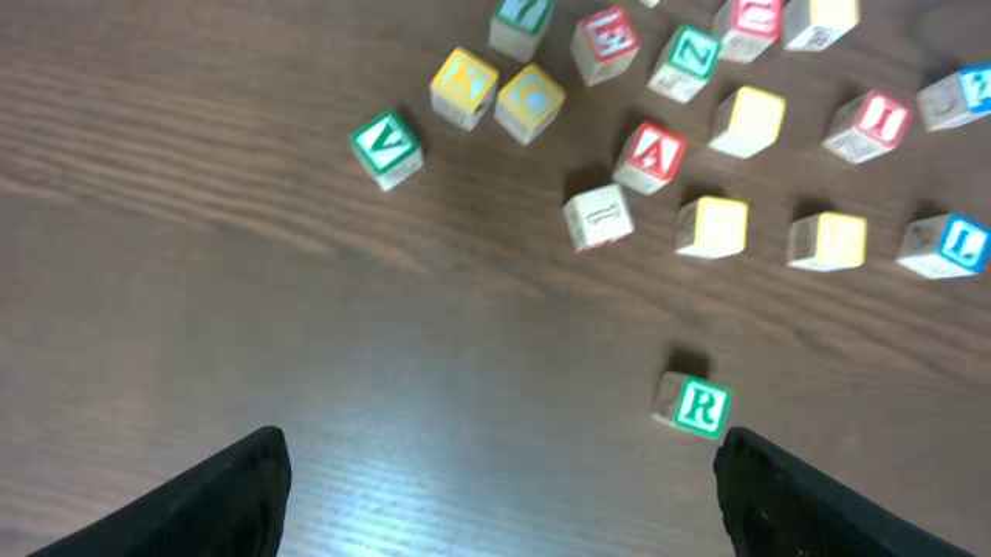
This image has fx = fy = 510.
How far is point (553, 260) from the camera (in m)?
0.320
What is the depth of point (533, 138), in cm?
32.6
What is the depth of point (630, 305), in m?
0.321
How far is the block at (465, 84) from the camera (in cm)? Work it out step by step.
Real size ≈ 3.9 cm
Opposite edges: (445, 116), (482, 61)
Apparent size = √((482 − 445)² + (116 − 61)²) = 66 px
Depth = focal length × real size ÷ apparent size = 510 × 3.9 ÷ 66 = 30.1 cm
